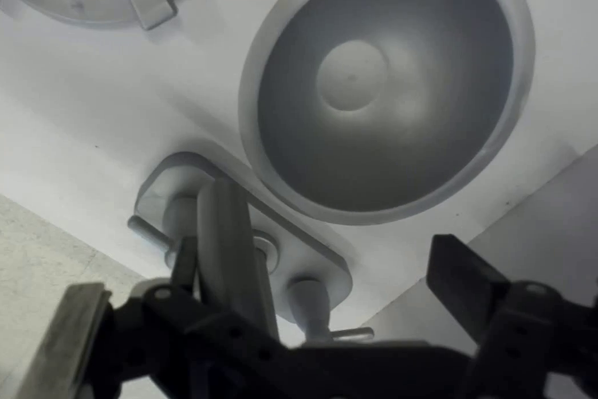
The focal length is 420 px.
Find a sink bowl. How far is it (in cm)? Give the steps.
Location: (386, 82)
Edge pixels: (239, 112), (519, 112)
Size in the image = 519 − 239 = 280 px
Actual size ≈ 15.9 cm
Depth = focal length × actual size / size in the image = 420 × 15.9 / 280 = 23.9 cm
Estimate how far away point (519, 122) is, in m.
0.248
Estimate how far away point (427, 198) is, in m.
0.256
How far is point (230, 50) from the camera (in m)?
0.224
